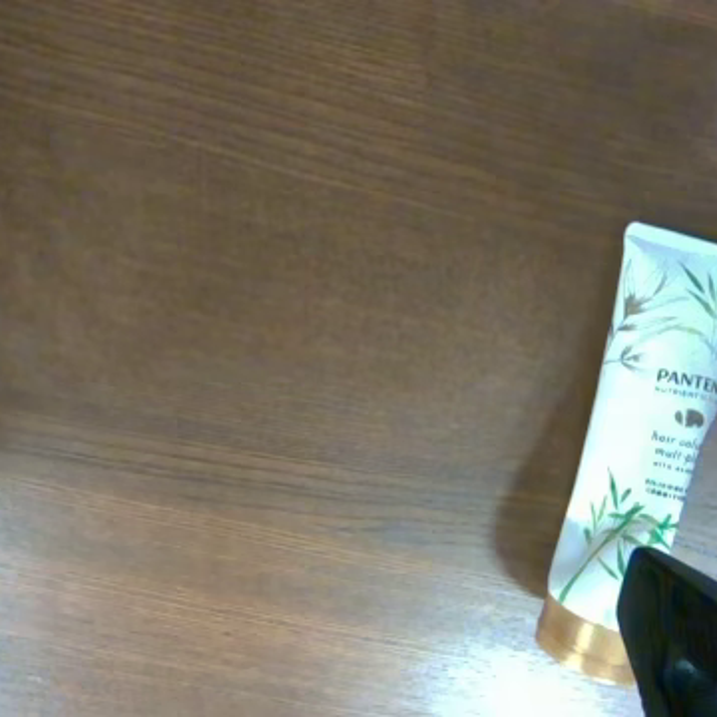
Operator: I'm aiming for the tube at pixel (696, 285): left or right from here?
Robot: Right
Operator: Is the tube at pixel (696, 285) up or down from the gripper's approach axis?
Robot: Down
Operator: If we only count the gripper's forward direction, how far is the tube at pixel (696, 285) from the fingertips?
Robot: Around 212 mm
